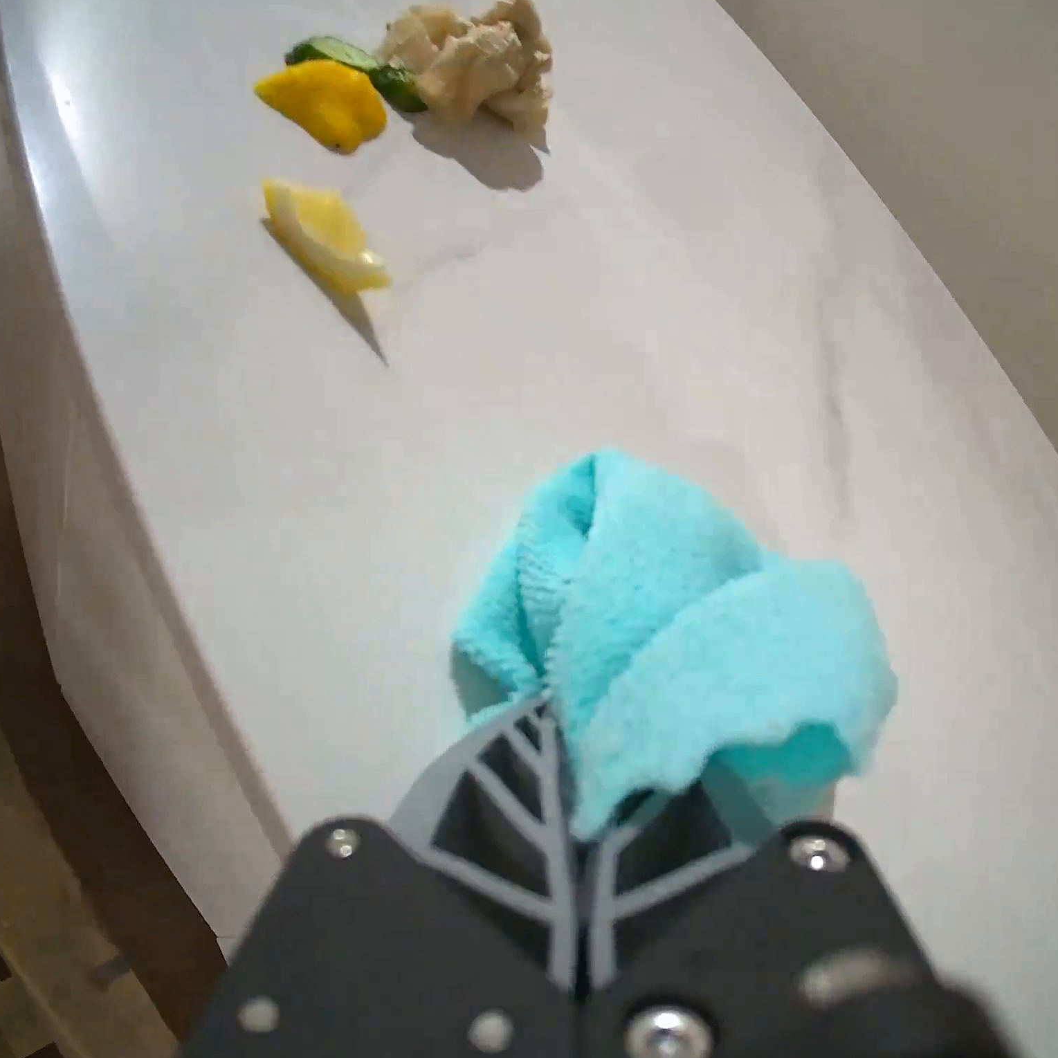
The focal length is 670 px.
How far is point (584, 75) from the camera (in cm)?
33.1
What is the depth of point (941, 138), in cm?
82.2
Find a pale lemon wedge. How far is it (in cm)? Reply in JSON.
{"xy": [315, 226], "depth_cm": 14.5}
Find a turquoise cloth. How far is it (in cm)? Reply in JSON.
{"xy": [684, 645], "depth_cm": 8.7}
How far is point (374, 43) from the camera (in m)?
0.218
